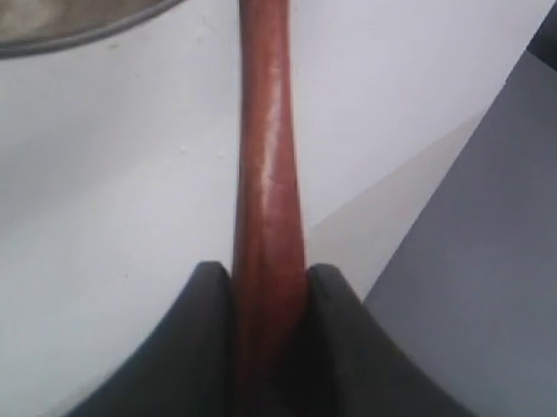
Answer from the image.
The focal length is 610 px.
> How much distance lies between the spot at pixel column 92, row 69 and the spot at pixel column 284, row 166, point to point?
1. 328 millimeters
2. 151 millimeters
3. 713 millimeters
2.
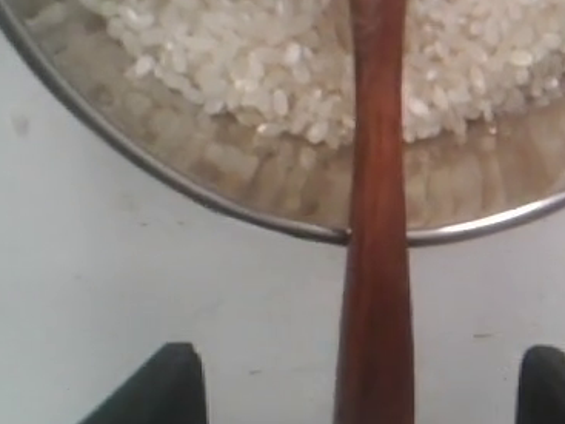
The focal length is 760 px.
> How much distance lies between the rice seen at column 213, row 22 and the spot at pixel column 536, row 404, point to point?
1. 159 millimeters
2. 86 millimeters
2.
